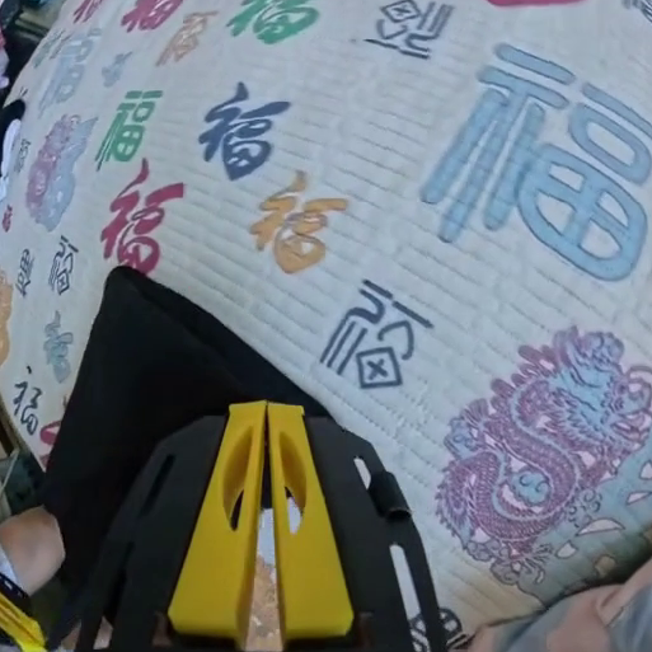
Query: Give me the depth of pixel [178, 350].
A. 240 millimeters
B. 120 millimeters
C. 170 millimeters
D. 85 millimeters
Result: A. 240 millimeters
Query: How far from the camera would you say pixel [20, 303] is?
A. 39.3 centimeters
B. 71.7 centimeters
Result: A. 39.3 centimeters
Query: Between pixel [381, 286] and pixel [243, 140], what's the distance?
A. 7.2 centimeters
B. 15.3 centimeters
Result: B. 15.3 centimeters
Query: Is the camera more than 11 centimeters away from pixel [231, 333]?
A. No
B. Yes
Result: B. Yes
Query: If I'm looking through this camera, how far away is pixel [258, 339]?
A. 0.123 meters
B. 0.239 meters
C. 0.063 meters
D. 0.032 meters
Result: B. 0.239 meters
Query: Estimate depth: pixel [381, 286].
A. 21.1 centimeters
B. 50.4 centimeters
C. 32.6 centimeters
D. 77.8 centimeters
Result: A. 21.1 centimeters
